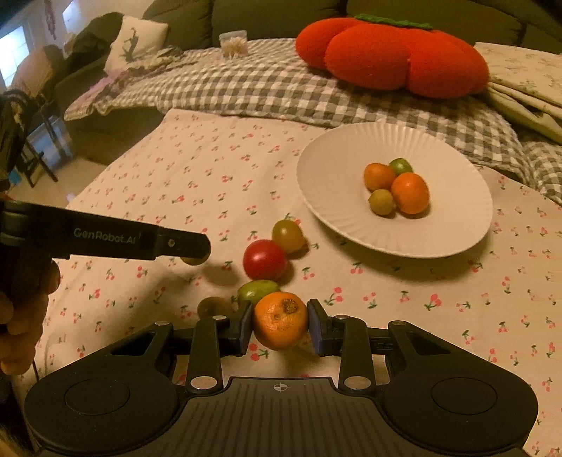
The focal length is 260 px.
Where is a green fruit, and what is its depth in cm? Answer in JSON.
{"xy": [255, 291], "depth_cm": 19.9}
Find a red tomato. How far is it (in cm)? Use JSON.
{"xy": [264, 259], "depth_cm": 21.1}
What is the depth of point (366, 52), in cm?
28.2
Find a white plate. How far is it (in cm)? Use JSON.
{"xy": [439, 232], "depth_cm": 21.2}
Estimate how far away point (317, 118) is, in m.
0.369
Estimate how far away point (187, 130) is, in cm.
44.1
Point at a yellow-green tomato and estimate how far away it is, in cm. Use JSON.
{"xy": [288, 236], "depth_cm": 23.2}
